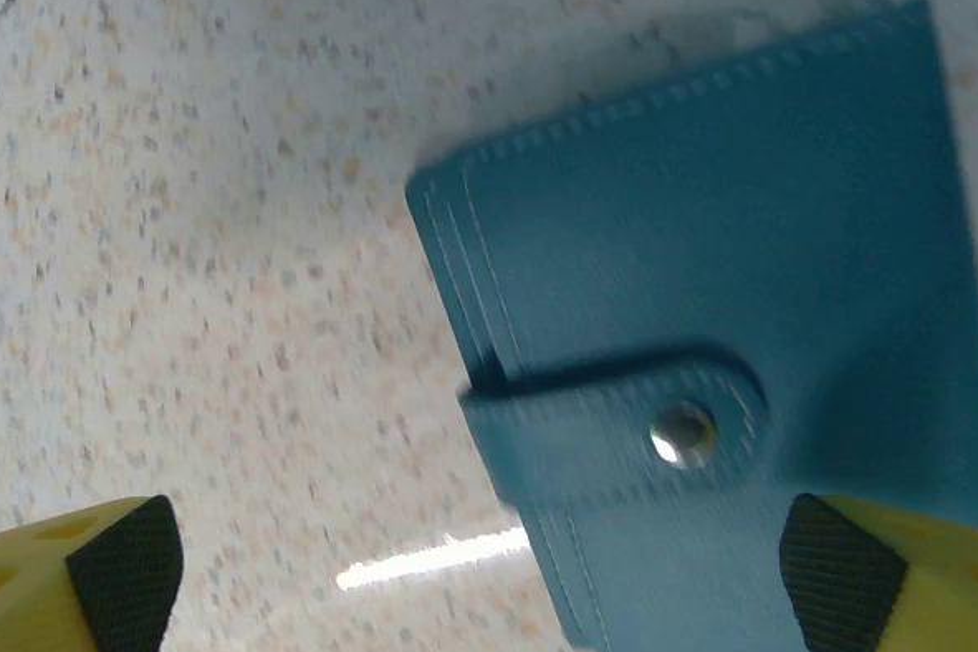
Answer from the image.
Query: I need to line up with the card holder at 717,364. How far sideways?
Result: Best guess: 1.4 inches right.
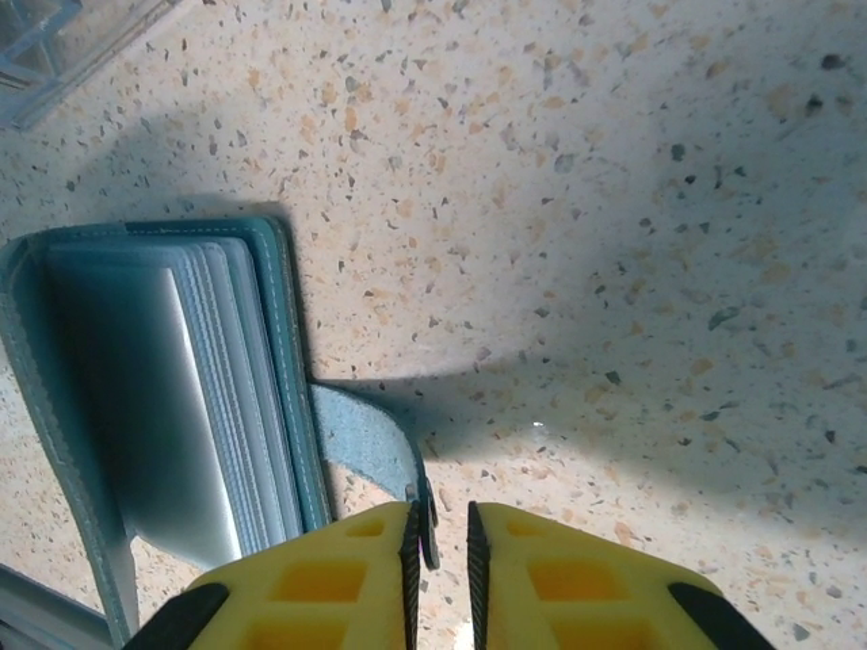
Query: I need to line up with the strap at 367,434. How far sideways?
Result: Best guess: 0.7 inches left.
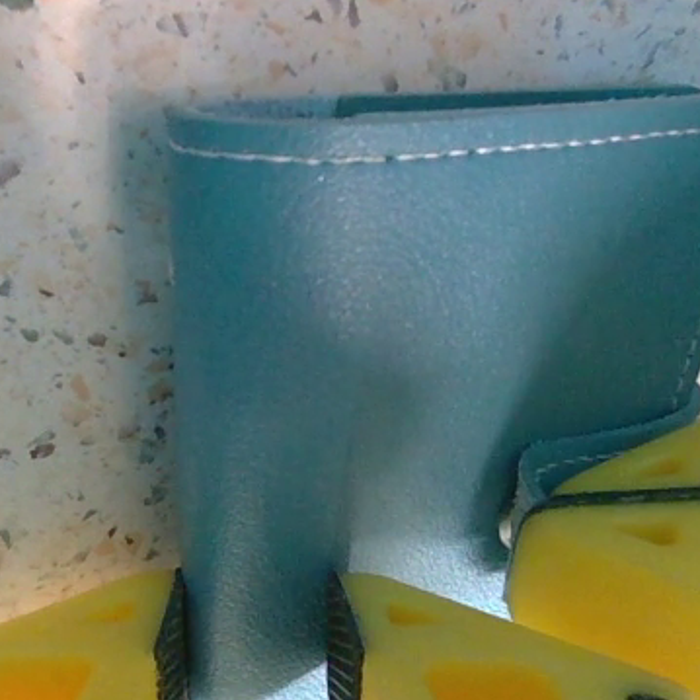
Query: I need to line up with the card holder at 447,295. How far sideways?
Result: Best guess: 0.8 inches right.
